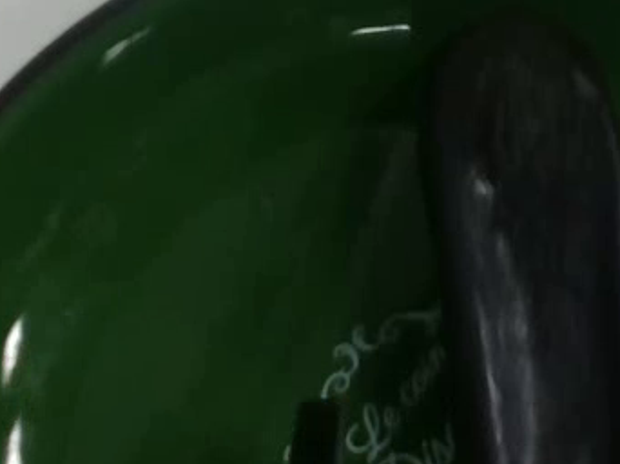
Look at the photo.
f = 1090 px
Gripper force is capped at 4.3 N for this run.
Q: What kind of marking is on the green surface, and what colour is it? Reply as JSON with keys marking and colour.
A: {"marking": "cursive lettering with curly flourishes", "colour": "pale whitish green"}
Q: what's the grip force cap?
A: 4.3 N
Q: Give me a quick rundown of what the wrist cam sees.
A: Close-up of a glossy dark green plate or shallow dish with a dark rim and pale cursive lettering. A long, shiny, near-black object that looks like an eggplant is on the right, running out of frame. The image is dim and a bit blurry, with a pale grey surface in the top left corner.
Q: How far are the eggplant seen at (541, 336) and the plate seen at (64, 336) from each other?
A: That's roughly 10.0 centimetres.
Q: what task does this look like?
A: Probably picking or placing an eggplant-like item
